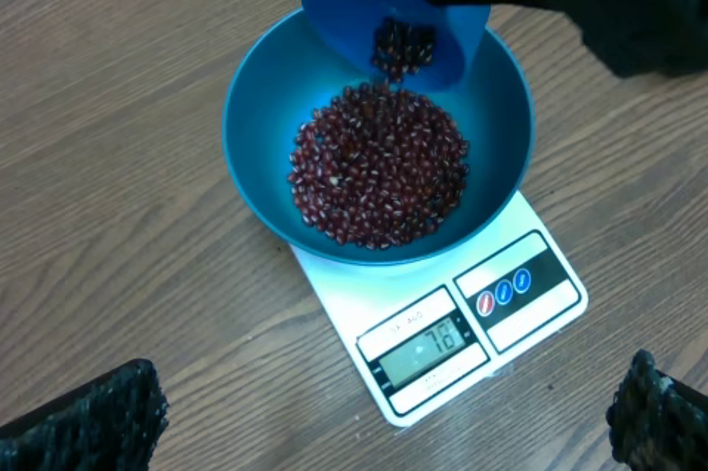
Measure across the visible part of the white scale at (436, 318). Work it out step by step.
Actual size ≈ 15.3 cm
Edges: (343, 341), (546, 228)
Apparent size = √((546 - 343)² + (341 - 228)²) = 232 px
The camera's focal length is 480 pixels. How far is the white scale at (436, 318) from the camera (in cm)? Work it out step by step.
Depth = focal length · actual size / apparent size = 480 · 15.3 / 232 = 31.7 cm
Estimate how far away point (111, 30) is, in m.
0.41
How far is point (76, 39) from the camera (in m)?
0.40
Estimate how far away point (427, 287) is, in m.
0.31
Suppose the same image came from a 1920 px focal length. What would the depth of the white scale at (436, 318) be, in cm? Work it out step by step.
Depth = focal length · actual size / apparent size = 1920 · 15.3 / 232 = 126.6 cm
